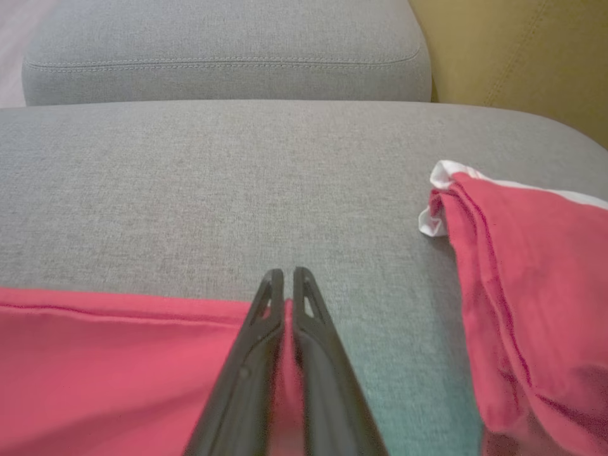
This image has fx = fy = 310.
What's nearer the camera in this picture, the point at (581, 383) or the point at (149, 219)?
The point at (581, 383), it seems.
Give me the depth of the point at (583, 87). Give it in millimeters.
371 mm or so.
The point at (50, 296) is how far from the camera? Give it in millimeters.
Around 134 mm.
Calculate the distance from the point at (583, 87) to the point at (21, 386). Give it in millimeters.
I'd say 555 mm.
Need the farther of the point at (554, 408) and the point at (21, 386) from the camera.
That would be the point at (21, 386).
Find the depth of the point at (560, 285). Give it in millimeters.
It's 118 mm away.
